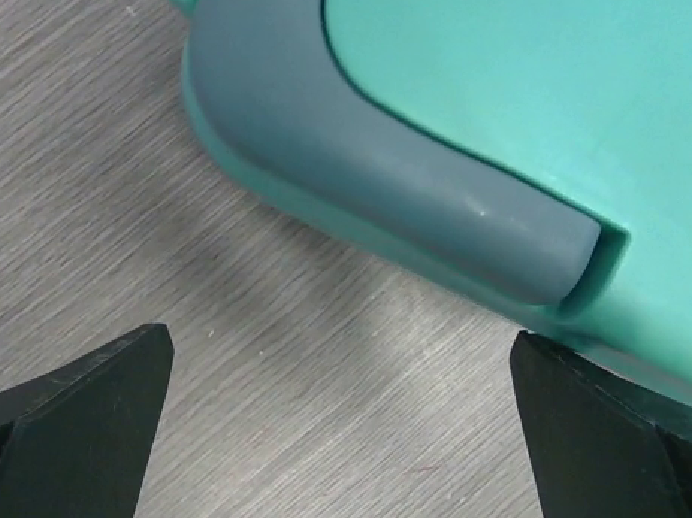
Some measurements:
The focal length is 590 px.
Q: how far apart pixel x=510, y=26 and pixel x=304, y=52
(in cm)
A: roughly 3.5 centimeters
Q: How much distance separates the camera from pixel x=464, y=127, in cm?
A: roughly 9.9 centimeters
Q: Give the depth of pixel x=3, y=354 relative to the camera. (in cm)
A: roughly 23.1 centimeters
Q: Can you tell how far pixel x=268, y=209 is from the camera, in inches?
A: roughly 9.6 inches
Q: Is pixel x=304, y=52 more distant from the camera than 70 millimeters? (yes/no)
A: yes
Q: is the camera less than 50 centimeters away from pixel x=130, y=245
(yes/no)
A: yes
